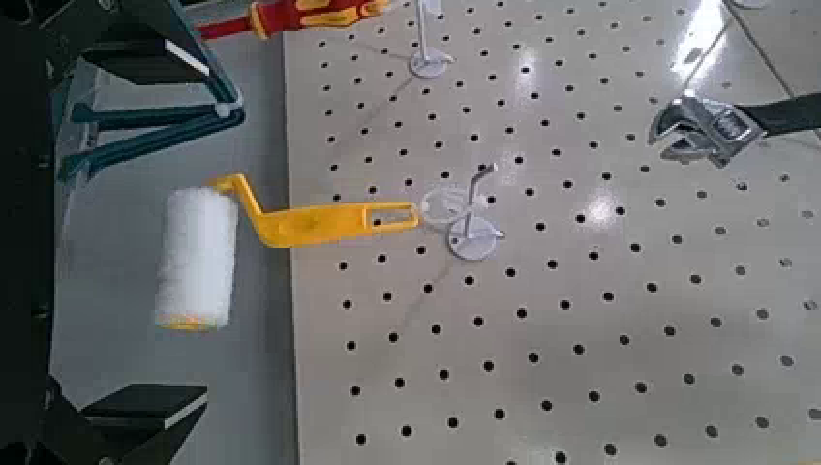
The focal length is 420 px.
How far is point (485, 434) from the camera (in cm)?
25.2
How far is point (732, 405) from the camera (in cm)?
24.2
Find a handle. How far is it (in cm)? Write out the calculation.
Location: (785, 117)
Edges: (779, 101), (785, 132)
Span in pixels = √((785 - 779)² + (132 - 101)²) = 32 px
Physical span ≈ 1.8 cm
Depth = focal length × physical span / span in pixels = 420 × 1.8 / 32 = 23.6 cm
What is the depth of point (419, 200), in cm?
32.1
